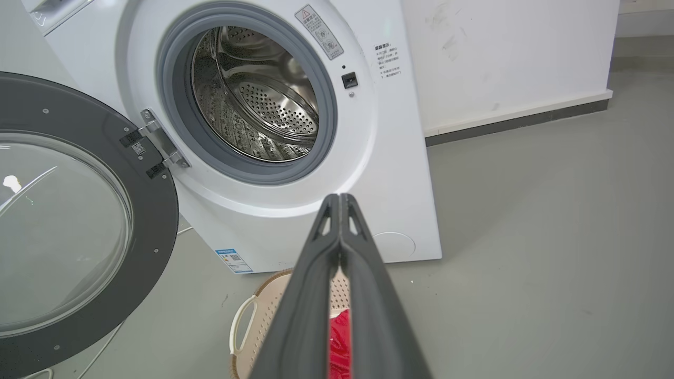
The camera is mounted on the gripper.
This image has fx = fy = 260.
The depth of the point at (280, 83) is 32.7 inches.
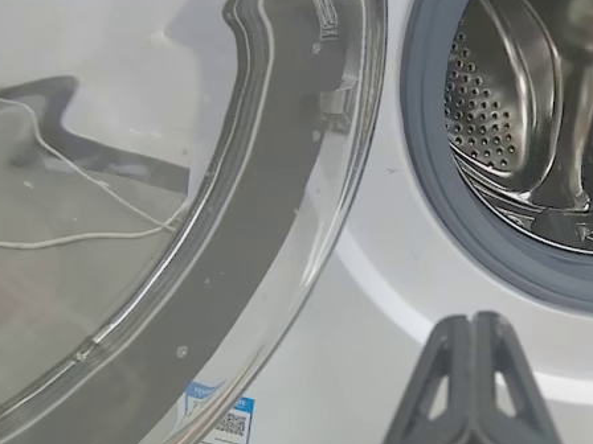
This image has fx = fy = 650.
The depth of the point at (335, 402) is 22.4 inches.
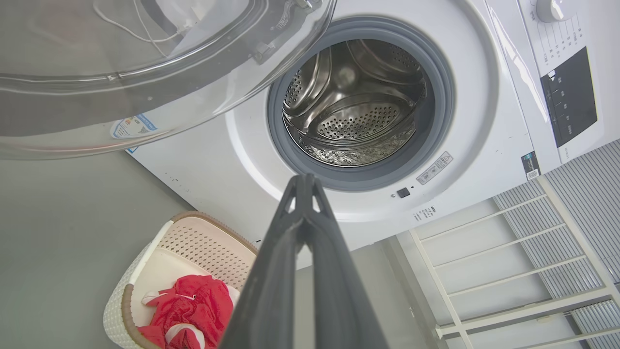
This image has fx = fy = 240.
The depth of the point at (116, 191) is 19.9 inches.
